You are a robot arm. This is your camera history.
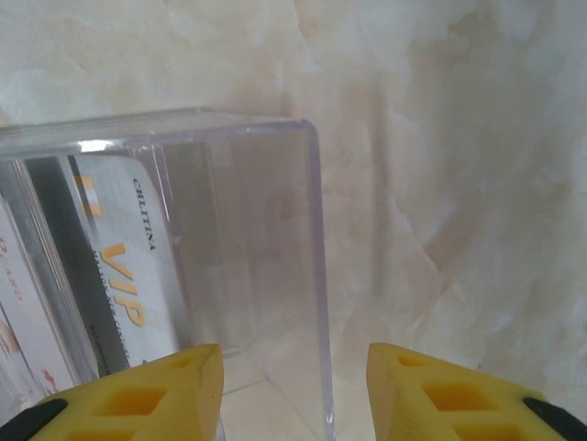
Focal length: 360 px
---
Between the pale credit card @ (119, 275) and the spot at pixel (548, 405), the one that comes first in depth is the spot at pixel (548, 405).
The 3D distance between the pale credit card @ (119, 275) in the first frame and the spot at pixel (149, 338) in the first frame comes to 2.0 cm.
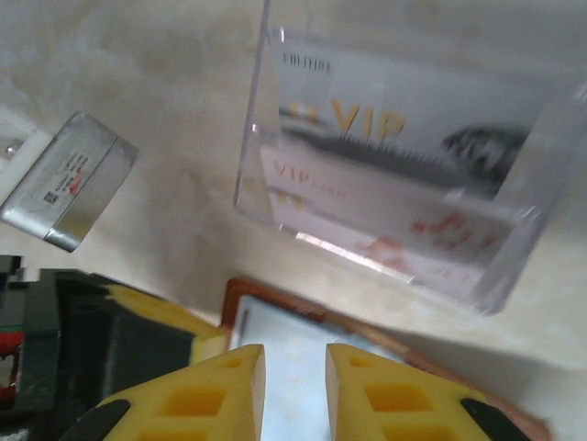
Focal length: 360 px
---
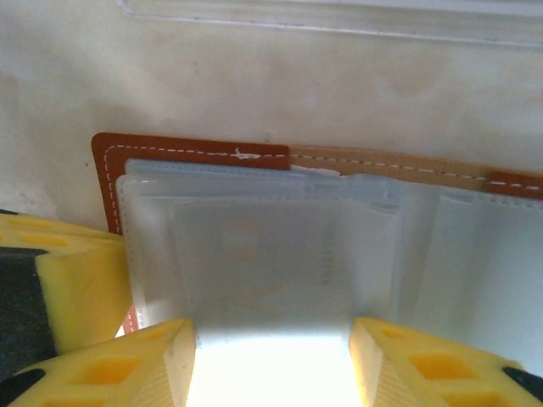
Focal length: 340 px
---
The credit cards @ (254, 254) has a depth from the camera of 8.9 cm.
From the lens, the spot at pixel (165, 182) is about 8.9 cm away.
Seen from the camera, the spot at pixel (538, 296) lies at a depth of 8.5 cm.
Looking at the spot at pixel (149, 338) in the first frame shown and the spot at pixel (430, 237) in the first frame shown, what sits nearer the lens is the spot at pixel (149, 338) in the first frame shown.
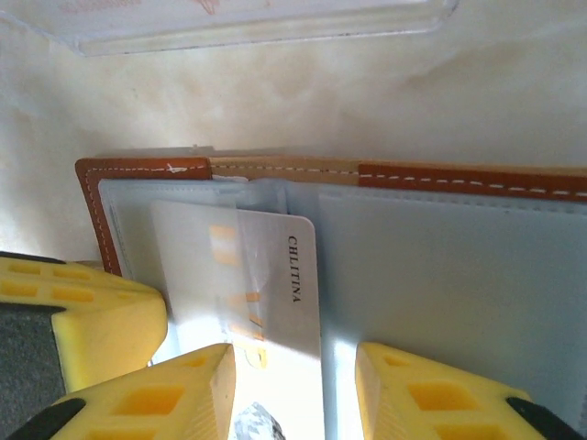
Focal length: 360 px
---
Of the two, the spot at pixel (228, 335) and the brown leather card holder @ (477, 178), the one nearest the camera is the brown leather card holder @ (477, 178).
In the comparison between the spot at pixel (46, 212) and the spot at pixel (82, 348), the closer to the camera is the spot at pixel (82, 348).
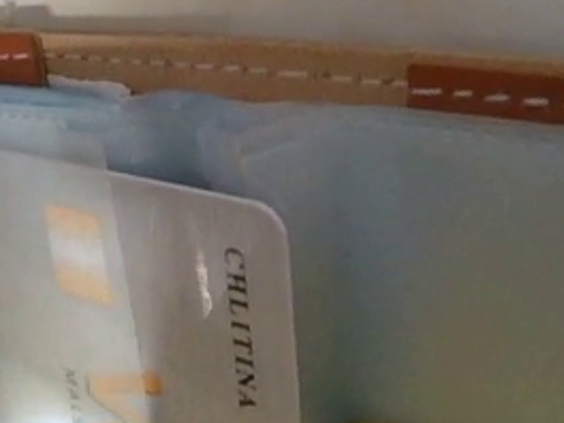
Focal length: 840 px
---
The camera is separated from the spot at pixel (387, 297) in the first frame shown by 17.8 cm.
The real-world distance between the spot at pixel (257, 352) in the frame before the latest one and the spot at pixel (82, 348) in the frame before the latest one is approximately 4.6 cm.
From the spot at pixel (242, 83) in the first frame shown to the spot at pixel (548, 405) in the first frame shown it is 12.3 cm.
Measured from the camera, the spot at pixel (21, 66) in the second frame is 26.6 cm away.
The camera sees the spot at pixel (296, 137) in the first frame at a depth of 14.0 cm.
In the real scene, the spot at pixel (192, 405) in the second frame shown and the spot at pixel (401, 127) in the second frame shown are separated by 10.3 cm, point to point.
